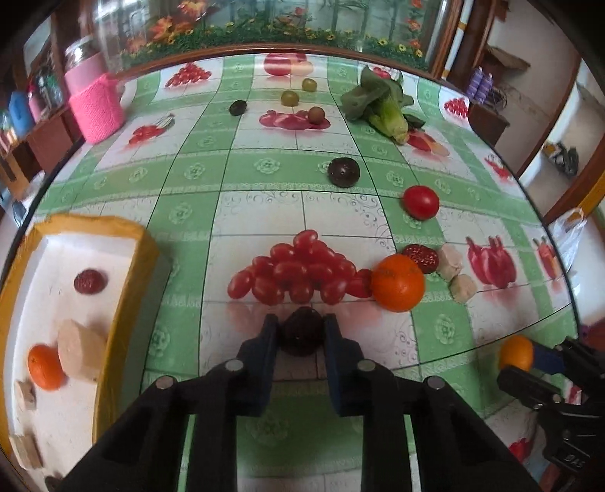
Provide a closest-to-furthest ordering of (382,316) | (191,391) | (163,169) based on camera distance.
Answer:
(191,391) → (382,316) → (163,169)

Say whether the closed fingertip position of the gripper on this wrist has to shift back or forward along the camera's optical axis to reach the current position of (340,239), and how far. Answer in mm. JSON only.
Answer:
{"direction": "forward", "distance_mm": 34}

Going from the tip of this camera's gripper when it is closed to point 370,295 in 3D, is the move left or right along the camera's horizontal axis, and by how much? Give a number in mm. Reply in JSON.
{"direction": "right", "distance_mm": 47}

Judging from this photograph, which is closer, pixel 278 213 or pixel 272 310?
pixel 272 310

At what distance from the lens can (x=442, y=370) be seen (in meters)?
0.123

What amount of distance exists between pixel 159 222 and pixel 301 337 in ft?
0.452

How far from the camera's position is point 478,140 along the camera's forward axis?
335 millimetres

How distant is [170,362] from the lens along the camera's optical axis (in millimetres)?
112

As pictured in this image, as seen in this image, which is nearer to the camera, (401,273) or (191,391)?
(191,391)

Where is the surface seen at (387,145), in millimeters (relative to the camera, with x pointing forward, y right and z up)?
(243, 107, 139)

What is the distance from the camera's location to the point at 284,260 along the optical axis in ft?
0.497

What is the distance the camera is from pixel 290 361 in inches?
4.78

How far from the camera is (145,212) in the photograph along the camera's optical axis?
0.162m

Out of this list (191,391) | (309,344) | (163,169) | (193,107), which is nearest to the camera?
(191,391)

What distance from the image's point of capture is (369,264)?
156 millimetres

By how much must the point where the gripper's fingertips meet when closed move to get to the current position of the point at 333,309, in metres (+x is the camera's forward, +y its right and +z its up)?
(0.009, 0.021, 0.005)

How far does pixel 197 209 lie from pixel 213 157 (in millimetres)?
69

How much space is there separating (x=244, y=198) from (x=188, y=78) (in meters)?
0.361

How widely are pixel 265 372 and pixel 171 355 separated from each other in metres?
0.073

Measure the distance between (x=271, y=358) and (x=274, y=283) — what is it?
0.059 metres

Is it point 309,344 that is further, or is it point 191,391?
point 309,344

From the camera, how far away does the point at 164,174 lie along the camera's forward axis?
0.185 metres

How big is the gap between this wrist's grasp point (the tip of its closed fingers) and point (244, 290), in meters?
0.038

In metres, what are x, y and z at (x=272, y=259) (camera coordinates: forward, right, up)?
(0.152, -0.017, 0.001)

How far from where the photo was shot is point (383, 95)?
0.227 metres

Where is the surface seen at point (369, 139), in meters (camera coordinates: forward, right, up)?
(0.246, 0.086, 0.148)

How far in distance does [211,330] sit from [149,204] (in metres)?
0.126
